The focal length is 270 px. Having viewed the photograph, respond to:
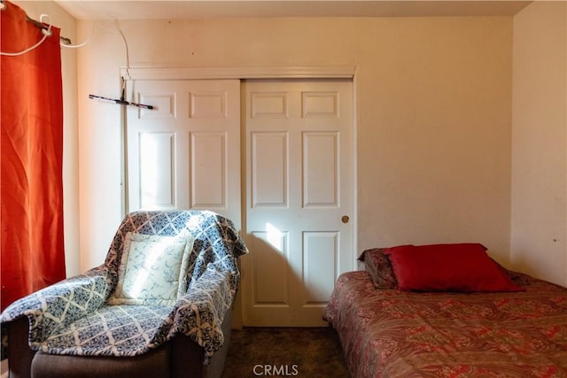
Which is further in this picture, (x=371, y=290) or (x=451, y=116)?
(x=451, y=116)

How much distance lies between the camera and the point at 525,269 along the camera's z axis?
1953 mm

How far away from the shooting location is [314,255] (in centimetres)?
215

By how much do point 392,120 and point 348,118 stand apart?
32cm

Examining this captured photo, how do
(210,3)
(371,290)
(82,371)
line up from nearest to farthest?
(82,371) → (371,290) → (210,3)

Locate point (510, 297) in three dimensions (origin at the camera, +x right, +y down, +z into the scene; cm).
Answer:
(122, 58, 148)

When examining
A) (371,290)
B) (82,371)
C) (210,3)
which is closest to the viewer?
(82,371)

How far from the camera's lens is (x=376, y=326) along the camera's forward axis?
1.21 meters

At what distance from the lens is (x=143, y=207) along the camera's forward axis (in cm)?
213

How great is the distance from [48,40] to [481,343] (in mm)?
2730

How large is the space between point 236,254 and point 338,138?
3.81 feet

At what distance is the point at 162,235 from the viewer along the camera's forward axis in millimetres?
1757

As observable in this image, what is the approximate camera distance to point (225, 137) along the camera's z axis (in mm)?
2119

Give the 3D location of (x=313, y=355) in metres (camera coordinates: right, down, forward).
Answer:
(0.20, 1.11, 1.82)

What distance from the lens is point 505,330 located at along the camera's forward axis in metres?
1.14

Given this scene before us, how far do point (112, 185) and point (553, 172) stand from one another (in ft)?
9.96

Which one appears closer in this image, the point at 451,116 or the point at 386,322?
the point at 386,322

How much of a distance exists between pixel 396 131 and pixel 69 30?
2524 millimetres

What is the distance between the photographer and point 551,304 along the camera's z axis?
1.37 metres

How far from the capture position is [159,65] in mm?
2062

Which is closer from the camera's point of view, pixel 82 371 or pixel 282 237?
pixel 82 371

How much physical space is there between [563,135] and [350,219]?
1397 millimetres

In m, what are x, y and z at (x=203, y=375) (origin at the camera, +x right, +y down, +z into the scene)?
(-0.34, 0.79, 1.17)
